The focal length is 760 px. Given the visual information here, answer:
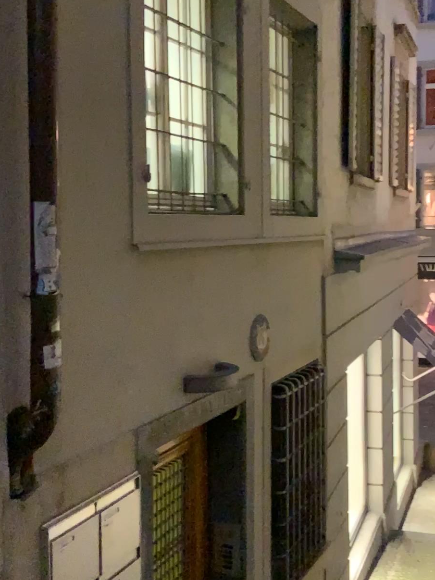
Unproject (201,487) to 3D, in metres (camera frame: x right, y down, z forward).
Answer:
(-0.09, 1.13, 4.42)

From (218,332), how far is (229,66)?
1.54 meters

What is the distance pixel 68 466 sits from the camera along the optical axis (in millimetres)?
2960

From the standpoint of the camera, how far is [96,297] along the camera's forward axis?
310cm

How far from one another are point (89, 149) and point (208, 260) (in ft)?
3.82

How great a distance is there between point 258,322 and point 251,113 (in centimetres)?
126

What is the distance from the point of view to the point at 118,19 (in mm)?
3113

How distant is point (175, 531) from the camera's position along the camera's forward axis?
4.19 meters

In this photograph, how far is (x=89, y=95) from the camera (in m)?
2.99

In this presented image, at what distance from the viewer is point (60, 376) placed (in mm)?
2925

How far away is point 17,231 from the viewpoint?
8.49 feet

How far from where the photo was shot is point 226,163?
4360 mm

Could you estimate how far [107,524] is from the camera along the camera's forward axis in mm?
3189

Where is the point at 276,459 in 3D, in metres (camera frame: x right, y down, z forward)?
(0.38, 1.09, 4.97)

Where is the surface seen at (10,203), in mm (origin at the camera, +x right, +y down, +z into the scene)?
(-692, -291, 2570)
